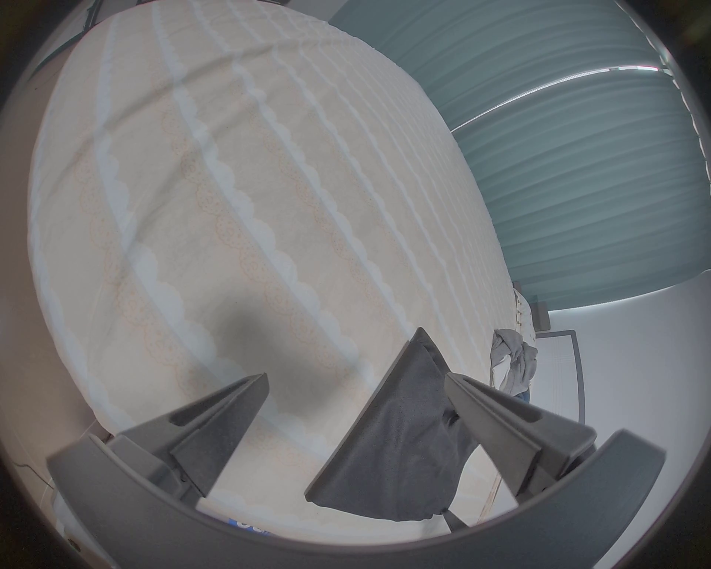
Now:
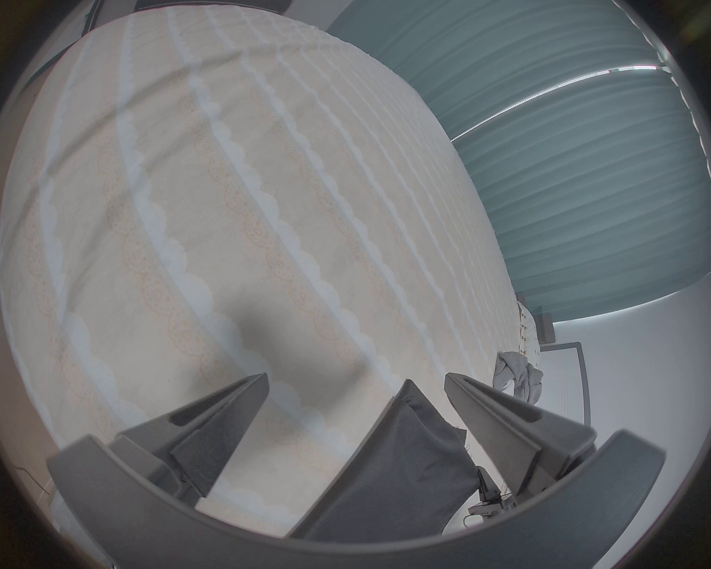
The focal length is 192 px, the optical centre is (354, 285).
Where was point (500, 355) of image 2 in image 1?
[496, 331]
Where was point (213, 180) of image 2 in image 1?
[268, 152]
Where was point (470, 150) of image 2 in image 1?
[469, 142]
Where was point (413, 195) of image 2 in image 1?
[418, 179]
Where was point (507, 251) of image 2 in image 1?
[504, 240]
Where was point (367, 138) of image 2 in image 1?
[380, 128]
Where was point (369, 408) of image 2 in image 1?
[391, 347]
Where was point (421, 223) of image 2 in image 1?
[426, 203]
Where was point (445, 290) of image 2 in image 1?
[447, 262]
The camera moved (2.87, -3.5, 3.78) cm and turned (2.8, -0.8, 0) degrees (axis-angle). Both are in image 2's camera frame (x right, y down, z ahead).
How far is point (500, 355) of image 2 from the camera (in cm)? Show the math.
Match in image 1: (496, 331)
Lens distortion: too large to triangulate
Depth ≈ 46.7 cm
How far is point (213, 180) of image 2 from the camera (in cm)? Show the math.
Match in image 1: (268, 152)
Lens distortion: too large to triangulate
Depth ≈ 11.0 cm
